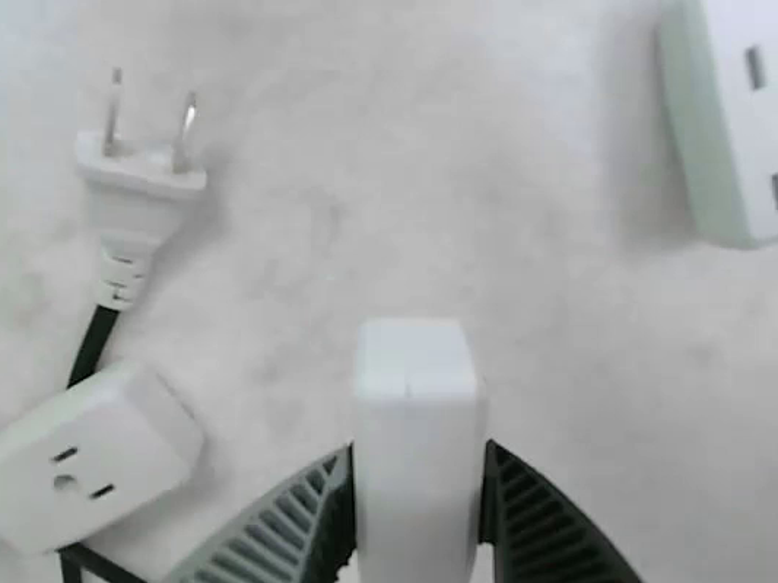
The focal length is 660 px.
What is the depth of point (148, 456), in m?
0.135
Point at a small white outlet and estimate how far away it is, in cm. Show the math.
Location: (76, 459)
Opposite edges: (40, 407), (108, 524)
Size in pixels = √((108 - 40)² + (524 - 407)²) = 135 px
Physical size ≈ 2.9 cm
Depth = focal length × physical size / size in pixels = 660 × 2.9 / 135 = 14.2 cm
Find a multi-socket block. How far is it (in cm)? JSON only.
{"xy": [777, 110], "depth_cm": 11.2}
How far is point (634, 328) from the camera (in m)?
0.141
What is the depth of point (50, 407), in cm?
14.0
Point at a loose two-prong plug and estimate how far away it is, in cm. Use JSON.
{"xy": [143, 174], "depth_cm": 12.8}
